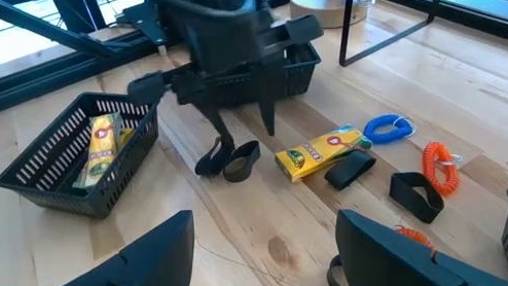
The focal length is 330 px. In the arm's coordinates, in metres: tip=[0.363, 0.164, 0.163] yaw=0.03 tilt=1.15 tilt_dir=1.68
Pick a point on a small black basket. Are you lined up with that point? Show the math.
Small black basket: pixel (234, 92)
Going straight down, the gripper lands: below the image
Error right in the image ≈ -0.043 m
Error up in the image ≈ 0.301 m
Image right, in the arm's axes = (cos(yaw), sin(yaw)) = (cos(0.03), sin(0.03)) = (1.000, 0.030)
Image up, in the arm's axes = (-sin(yaw), cos(yaw)) = (-0.030, 1.000)
Move = error right × image right + error up × image up = -0.043 × (1.000, 0.030) + 0.301 × (-0.030, 1.000) = (-0.052, 0.300) m
Goal = tip + move = (0.363, 0.164) + (-0.052, 0.300) = (0.311, 0.464) m
Length of the move = √((-0.052)² + 0.300²) = 0.304 m
Lined up (within 0.02 m)? 0.304 ≥ 0.02, so no
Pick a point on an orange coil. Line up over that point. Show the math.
Orange coil: pixel (435, 152)
Going straight down, the gripper lands: below the image
Error right in the image ≈ 0.163 m
Error up in the image ≈ 0.184 m
Image right, in the arm's axes = (cos(yaw), sin(yaw)) = (cos(0.03), sin(0.03)) = (1.000, 0.030)
Image up, in the arm's axes = (-sin(yaw), cos(yaw)) = (-0.030, 1.000)
Move = error right × image right + error up × image up = 0.163 × (1.000, 0.030) + 0.184 × (-0.030, 1.000) = (0.157, 0.189) m
Goal = tip + move = (0.363, 0.164) + (0.157, 0.189) = (0.520, 0.353) m
Length of the move = √(0.157² + 0.189²) = 0.246 m
Already lined up (within 0.02 m)? 0.246 ≥ 0.02, so no
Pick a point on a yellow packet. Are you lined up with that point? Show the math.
Yellow packet: pixel (307, 157)
Going straight down, the gripper lands: below the image
Error right in the image ≈ 0.033 m
Error up in the image ≈ 0.183 m
Image right, in the arm's axes = (cos(yaw), sin(yaw)) = (cos(0.03), sin(0.03)) = (1.000, 0.030)
Image up, in the arm's axes = (-sin(yaw), cos(yaw)) = (-0.030, 1.000)
Move = error right × image right + error up × image up = 0.033 × (1.000, 0.030) + 0.183 × (-0.030, 1.000) = (0.028, 0.184) m
Goal = tip + move = (0.363, 0.164) + (0.028, 0.184) = (0.391, 0.348) m
Length of the move = √(0.028² + 0.184²) = 0.186 m
Lined up (within 0.02 m)? 0.186 ≥ 0.02, so no
